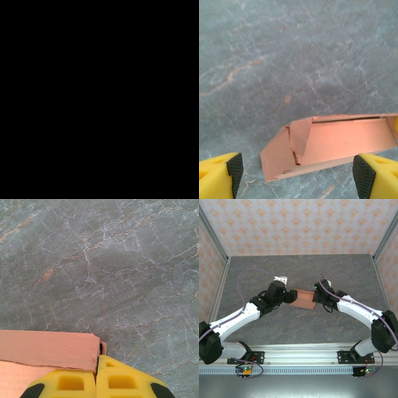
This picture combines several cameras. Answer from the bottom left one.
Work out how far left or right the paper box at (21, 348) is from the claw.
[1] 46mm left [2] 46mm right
1
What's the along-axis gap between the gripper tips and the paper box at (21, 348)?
10mm.
